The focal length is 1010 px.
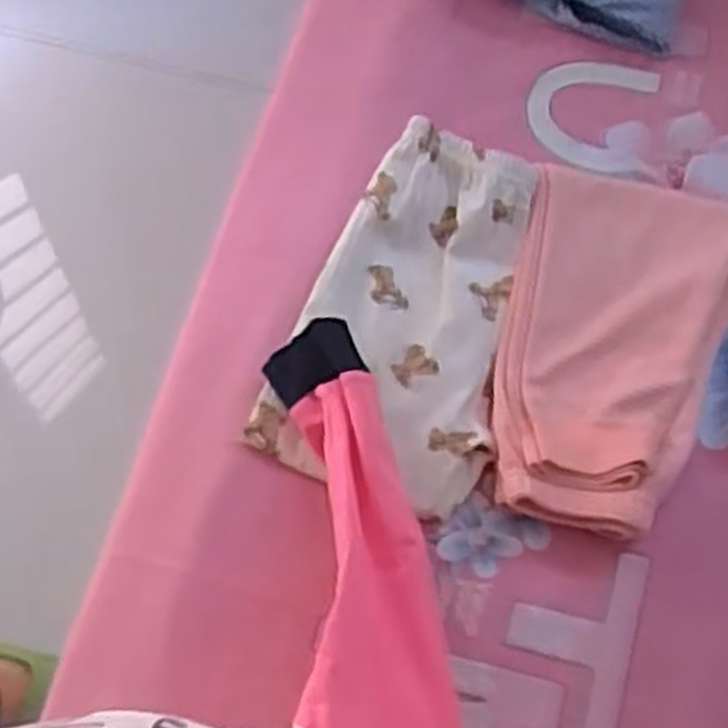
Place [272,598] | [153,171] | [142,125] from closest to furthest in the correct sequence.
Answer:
1. [272,598]
2. [142,125]
3. [153,171]

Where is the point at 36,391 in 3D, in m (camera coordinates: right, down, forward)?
(-0.740, 0.061, 2.252)

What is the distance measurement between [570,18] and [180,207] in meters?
1.278

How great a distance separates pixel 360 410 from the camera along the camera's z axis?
2.108 ft

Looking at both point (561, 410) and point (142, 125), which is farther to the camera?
point (142, 125)

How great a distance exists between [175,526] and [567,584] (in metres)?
0.253

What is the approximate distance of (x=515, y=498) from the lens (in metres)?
0.632

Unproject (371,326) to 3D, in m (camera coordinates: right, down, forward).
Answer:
(0.005, -0.027, 0.708)

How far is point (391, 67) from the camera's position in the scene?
806 millimetres

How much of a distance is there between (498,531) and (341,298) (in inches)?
7.51

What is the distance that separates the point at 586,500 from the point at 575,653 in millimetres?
93

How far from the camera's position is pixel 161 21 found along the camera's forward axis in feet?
4.823

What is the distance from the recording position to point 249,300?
27.68 inches

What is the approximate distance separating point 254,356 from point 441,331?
5.07 inches

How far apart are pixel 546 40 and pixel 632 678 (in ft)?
1.610

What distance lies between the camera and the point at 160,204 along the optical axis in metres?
1.966

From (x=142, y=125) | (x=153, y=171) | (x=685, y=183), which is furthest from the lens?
(x=153, y=171)

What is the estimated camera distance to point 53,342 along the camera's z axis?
2250mm

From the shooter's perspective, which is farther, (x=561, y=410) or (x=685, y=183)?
(x=685, y=183)

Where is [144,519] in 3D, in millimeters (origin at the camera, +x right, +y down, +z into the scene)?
(-143, 101, 658)

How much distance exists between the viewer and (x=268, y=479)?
26.15 inches

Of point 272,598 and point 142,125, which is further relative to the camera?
point 142,125

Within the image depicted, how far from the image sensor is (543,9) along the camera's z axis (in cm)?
80.9
